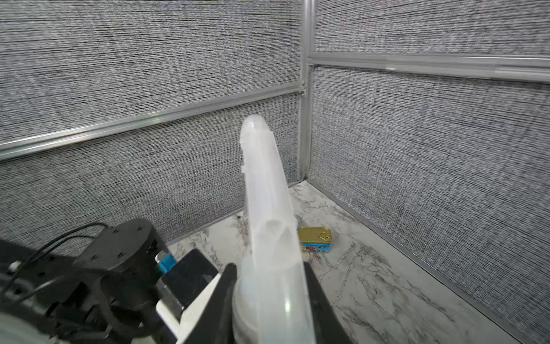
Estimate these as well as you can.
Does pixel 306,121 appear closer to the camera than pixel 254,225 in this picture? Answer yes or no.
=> no
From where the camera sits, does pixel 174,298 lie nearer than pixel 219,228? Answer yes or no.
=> yes
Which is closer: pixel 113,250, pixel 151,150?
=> pixel 113,250
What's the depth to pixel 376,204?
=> 634 millimetres
